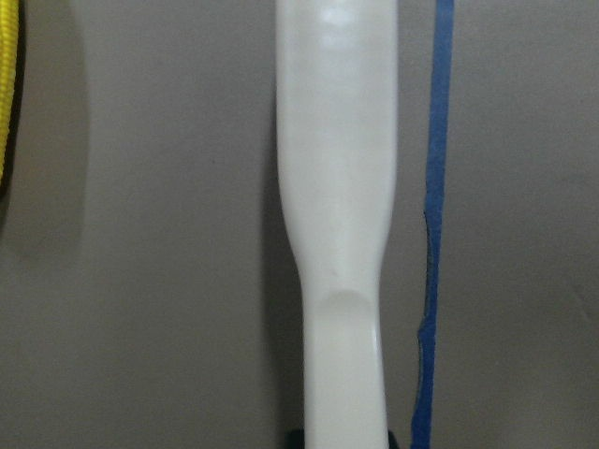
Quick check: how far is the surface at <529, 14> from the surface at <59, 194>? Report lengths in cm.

29.4 cm

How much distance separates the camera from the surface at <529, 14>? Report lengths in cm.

23.9 cm

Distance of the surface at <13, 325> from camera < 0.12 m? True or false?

false

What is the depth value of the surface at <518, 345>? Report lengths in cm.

22.7 cm

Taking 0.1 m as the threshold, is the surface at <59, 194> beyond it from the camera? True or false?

true

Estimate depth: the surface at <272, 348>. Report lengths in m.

0.243 m

